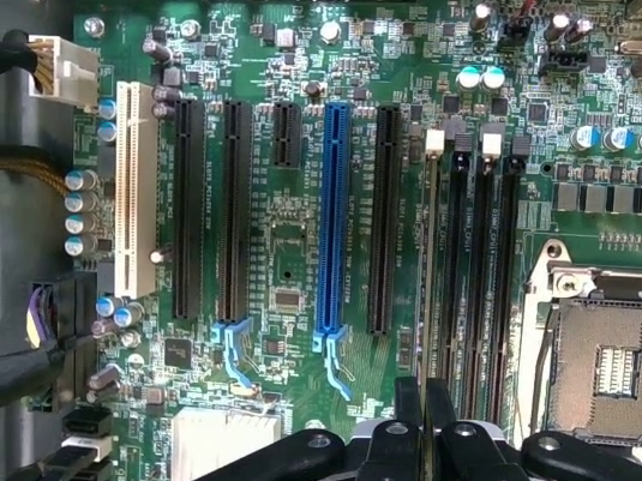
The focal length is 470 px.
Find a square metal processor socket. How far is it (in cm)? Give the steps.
Pixel: (624, 359)
Edge pixels: (611, 442), (623, 303)
Size in pixels = sqrt((623 - 611)^2 + (442 - 303)^2) = 140 px
True size: about 5.7 cm
Distance from the camera = focal length * true size / size in pixels = 470 * 5.7 / 140 = 19.1 cm
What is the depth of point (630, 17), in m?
0.179
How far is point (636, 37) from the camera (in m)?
0.181
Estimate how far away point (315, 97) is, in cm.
19.3
